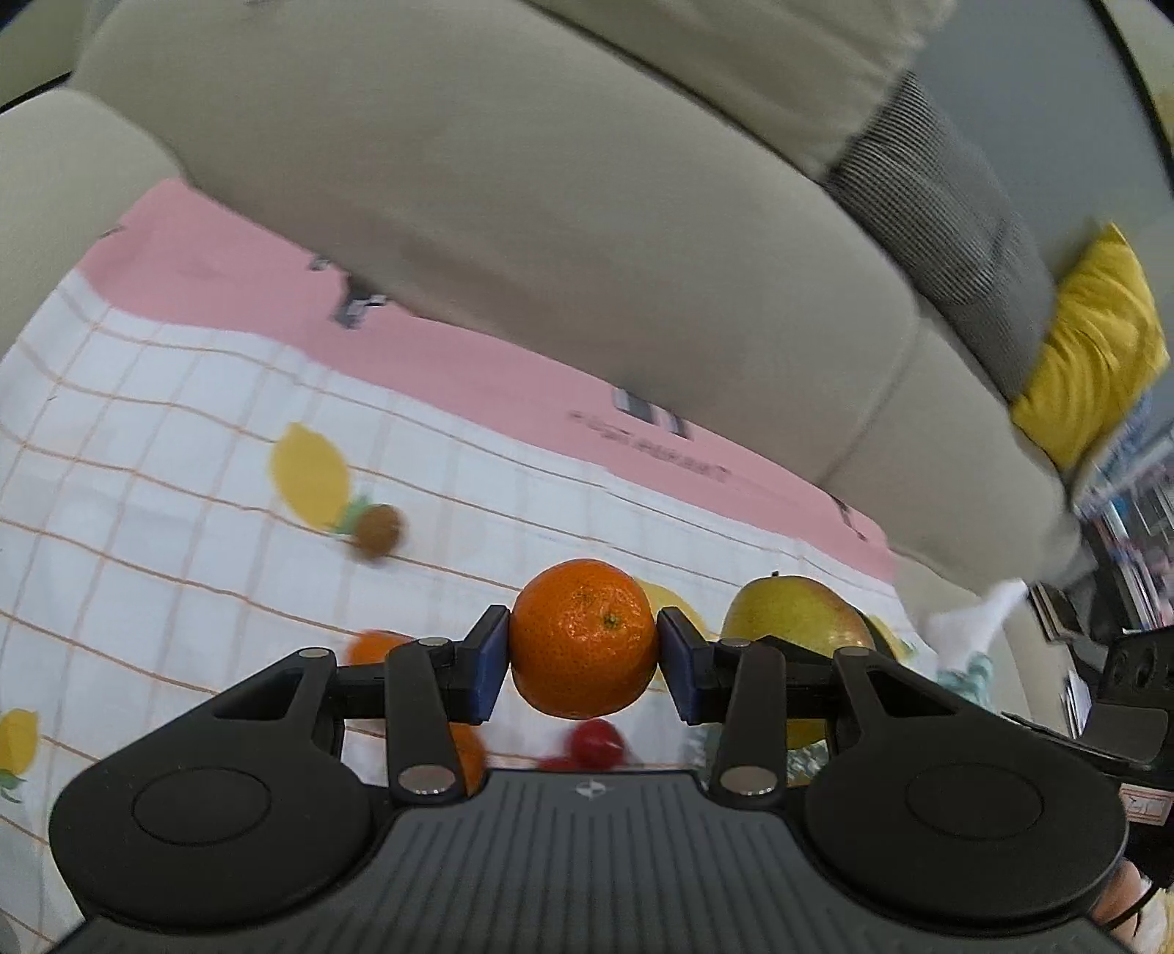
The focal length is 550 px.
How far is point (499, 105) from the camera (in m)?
0.354
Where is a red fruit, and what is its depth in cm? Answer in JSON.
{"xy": [596, 742], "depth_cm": 25.5}
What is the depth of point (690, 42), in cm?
35.9
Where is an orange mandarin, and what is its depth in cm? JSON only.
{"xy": [584, 637], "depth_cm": 12.8}
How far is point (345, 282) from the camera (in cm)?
38.4
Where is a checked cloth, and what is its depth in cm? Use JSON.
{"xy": [184, 412], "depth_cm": 24.5}
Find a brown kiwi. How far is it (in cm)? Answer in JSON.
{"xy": [378, 530], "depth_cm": 26.0}
